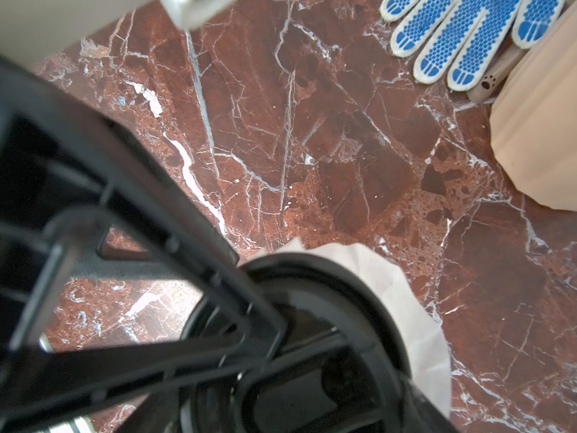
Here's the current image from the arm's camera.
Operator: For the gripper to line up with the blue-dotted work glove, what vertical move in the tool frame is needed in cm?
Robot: Approximately 14.5 cm up.
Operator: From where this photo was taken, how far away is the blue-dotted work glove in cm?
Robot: It's 26.0 cm away.
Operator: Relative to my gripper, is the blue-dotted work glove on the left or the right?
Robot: Right, judging by the image.
